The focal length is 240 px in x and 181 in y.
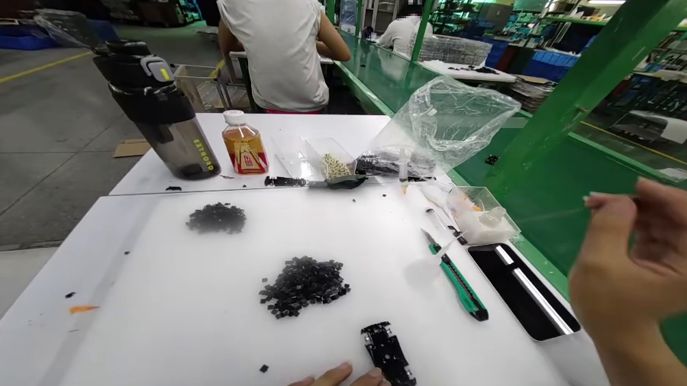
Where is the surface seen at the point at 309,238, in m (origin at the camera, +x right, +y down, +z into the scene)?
(-0.044, 0.081, 0.316)

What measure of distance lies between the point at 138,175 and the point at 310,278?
0.423 m

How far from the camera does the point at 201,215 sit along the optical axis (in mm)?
348

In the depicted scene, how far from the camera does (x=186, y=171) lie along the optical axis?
454 mm

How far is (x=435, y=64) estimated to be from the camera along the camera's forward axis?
1.748 metres

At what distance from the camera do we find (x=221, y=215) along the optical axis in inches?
13.65

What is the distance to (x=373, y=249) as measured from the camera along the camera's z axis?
0.304 metres

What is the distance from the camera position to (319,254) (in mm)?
294

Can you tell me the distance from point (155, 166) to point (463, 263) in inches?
22.79

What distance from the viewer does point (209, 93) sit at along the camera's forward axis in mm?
2366

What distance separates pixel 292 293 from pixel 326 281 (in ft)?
0.129

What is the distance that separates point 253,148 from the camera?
17.35 inches

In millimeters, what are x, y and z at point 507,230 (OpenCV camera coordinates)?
(240, 72, 322)

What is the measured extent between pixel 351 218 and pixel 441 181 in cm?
24.4

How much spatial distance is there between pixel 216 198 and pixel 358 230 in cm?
22.7

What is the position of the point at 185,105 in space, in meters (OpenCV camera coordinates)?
(-0.224, -0.162, 0.385)

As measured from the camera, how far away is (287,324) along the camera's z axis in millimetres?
222
